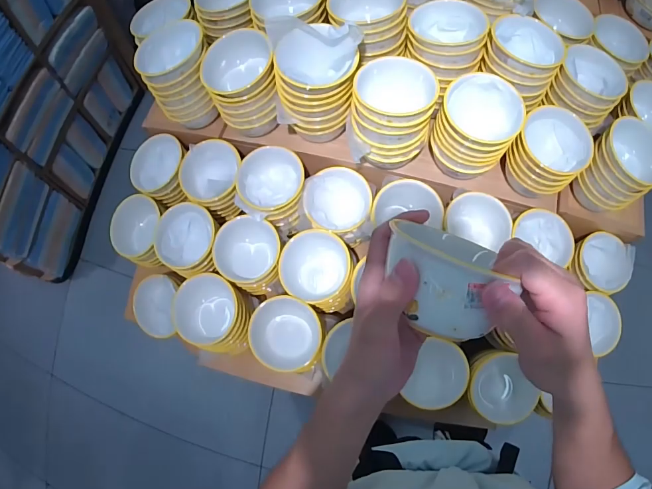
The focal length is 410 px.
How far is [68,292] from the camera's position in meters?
1.76

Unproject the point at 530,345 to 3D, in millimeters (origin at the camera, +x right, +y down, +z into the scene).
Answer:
(129, 66, 231)

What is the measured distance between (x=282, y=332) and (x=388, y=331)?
41.4 cm

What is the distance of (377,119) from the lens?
0.53 m

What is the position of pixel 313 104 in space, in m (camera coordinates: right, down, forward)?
(-0.027, -0.208, 0.588)

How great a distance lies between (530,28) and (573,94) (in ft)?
0.42

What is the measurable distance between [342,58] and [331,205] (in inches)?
10.83

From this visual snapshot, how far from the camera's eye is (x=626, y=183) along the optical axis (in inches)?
18.84

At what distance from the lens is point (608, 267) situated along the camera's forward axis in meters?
0.63

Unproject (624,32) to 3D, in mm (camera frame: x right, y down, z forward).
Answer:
(503, -399, 508)

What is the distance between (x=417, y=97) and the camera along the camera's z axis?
517mm

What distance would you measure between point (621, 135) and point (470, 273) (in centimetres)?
49.3

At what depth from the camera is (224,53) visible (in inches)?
22.30

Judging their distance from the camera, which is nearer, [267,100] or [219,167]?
[267,100]

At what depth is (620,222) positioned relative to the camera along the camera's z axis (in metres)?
0.60

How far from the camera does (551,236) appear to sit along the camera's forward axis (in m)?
0.64

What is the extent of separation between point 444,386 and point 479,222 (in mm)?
291

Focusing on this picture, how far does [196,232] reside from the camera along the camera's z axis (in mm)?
737

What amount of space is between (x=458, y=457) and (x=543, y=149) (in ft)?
1.61

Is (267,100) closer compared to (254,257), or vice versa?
(267,100)
